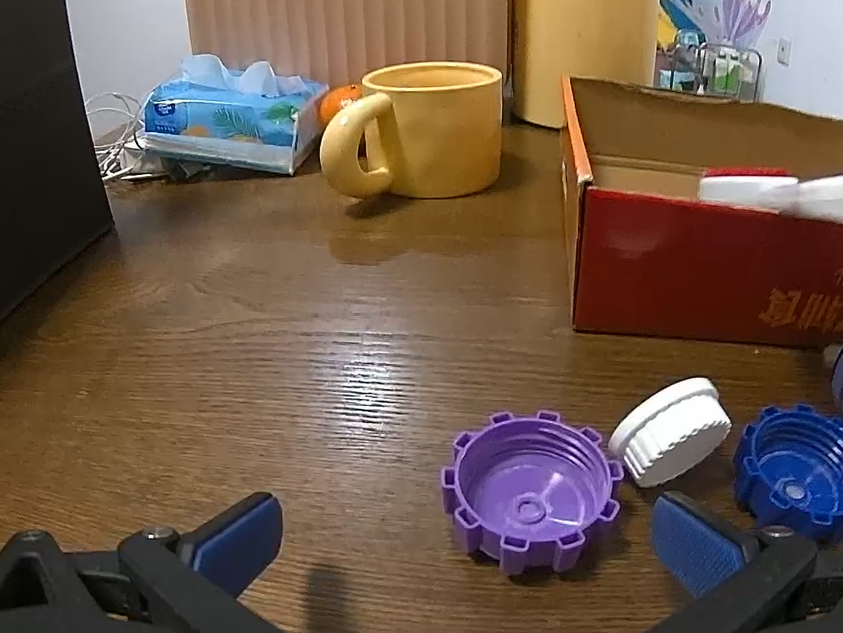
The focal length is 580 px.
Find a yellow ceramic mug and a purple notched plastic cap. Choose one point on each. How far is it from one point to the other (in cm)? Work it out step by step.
Yellow ceramic mug: at (430, 118), depth ~ 34.1 cm
Purple notched plastic cap: at (524, 487), depth ~ 18.3 cm
Difference in the image plane ~ 19.4 cm
Depth difference = 34.1 - 18.3 = 15.8 cm
Straight-line distance = sqrt(difference in the image plane**2 + depth difference**2) = sqrt(19.4**2 + 15.8**2) = 25.0 cm
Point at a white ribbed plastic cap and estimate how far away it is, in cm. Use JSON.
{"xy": [680, 424], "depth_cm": 16.7}
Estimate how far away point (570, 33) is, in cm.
45.1
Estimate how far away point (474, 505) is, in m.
0.18
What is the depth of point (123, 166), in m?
0.43
